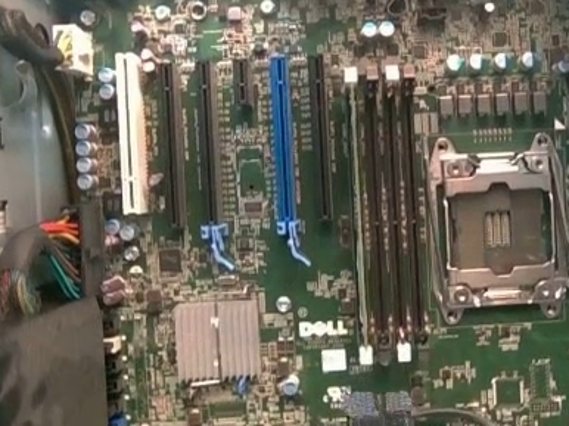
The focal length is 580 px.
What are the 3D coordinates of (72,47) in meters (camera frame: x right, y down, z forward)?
(-0.109, -0.086, 0.310)

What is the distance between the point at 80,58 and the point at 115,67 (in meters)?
0.020

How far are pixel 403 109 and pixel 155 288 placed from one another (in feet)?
0.556

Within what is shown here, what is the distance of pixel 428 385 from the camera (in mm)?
322

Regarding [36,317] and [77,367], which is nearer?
[36,317]

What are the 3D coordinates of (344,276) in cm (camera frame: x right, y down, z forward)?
(3.4, 3.5, 32.4)

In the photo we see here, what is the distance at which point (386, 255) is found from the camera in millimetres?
318

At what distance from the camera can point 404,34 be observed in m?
0.315

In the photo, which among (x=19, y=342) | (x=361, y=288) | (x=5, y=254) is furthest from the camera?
(x=361, y=288)

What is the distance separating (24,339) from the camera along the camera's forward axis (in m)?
0.244

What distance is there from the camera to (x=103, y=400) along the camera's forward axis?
312 mm

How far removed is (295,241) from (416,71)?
0.115 metres

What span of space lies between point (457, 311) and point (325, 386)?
8.5 cm

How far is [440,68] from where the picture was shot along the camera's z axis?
314 millimetres

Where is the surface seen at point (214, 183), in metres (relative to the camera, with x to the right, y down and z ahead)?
(-0.037, -0.016, 0.321)

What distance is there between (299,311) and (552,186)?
0.157 metres

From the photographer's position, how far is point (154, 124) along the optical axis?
33.1 centimetres

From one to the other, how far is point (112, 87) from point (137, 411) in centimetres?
18.0

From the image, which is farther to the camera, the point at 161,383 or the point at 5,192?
the point at 161,383

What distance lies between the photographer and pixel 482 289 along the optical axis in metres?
0.312

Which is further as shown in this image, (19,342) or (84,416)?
(84,416)

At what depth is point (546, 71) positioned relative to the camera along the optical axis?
308mm

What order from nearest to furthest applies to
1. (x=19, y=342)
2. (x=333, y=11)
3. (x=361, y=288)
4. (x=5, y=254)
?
(x=19, y=342), (x=5, y=254), (x=361, y=288), (x=333, y=11)
